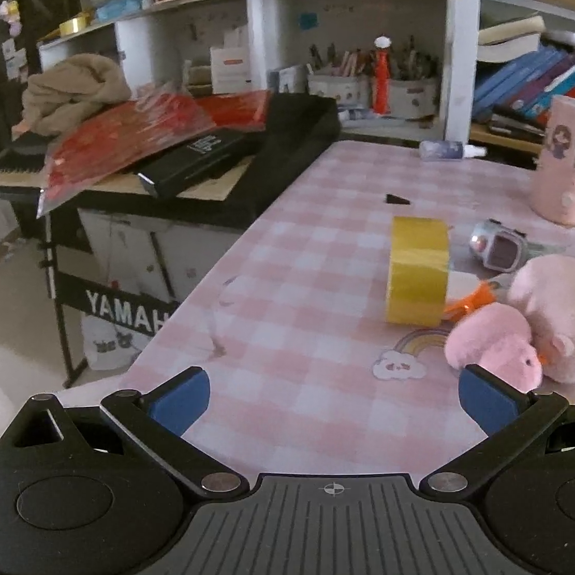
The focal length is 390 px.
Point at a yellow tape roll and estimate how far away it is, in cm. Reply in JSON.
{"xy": [416, 271], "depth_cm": 26.9}
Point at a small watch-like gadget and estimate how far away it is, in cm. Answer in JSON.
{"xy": [498, 250], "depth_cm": 34.7}
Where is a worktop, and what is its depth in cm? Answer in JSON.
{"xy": [313, 250], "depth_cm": 40.3}
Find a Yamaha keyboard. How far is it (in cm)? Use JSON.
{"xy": [127, 177], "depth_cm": 53.7}
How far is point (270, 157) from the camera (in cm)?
53.3
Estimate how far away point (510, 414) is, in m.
0.096
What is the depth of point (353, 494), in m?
0.057
